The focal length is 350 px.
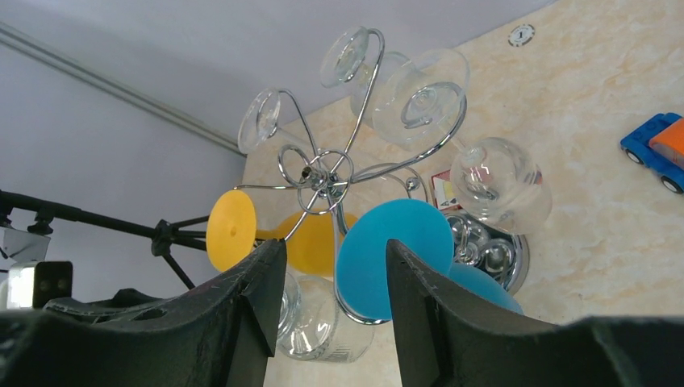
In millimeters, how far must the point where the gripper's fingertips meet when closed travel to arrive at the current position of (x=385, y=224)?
74

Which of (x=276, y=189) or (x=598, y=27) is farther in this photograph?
(x=276, y=189)

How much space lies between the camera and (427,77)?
22.3cm

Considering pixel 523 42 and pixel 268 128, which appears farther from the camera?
pixel 523 42

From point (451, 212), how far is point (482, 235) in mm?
64

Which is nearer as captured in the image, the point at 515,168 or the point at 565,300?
the point at 515,168

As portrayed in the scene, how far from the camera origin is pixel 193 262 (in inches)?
36.26

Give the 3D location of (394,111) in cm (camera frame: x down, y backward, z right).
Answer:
(-5.7, -23.8, 3.6)

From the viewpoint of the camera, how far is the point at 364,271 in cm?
20.8

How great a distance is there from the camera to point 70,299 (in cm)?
28.1

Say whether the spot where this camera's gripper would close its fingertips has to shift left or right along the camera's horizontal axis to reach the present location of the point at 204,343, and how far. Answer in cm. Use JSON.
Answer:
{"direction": "left", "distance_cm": 2.1}

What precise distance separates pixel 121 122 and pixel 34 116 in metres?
0.163

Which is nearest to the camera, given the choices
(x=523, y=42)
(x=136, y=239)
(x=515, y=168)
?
(x=515, y=168)

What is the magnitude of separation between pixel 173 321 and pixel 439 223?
6.21 inches

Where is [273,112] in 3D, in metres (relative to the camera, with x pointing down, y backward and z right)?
(-0.081, -0.338, -0.067)

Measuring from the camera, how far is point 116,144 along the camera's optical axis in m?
0.825

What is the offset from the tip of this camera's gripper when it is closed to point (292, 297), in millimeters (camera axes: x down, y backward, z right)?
(53, -102, -32)

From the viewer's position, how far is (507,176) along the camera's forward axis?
0.270 metres

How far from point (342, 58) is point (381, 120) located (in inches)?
3.09

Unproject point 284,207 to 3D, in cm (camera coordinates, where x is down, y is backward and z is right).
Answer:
(2.8, -84.8, -14.0)

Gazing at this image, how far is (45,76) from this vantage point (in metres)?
0.739

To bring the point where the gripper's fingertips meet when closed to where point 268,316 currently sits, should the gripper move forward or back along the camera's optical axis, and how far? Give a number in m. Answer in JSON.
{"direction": "back", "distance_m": 0.036}

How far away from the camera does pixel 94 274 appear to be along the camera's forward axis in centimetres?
74.8

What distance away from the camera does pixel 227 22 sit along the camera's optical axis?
654 millimetres

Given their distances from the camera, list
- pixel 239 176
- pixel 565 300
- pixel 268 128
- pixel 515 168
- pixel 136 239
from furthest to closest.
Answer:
pixel 239 176 → pixel 136 239 → pixel 565 300 → pixel 268 128 → pixel 515 168

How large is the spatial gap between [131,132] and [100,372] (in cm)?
96.9

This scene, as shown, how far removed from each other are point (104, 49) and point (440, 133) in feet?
2.727
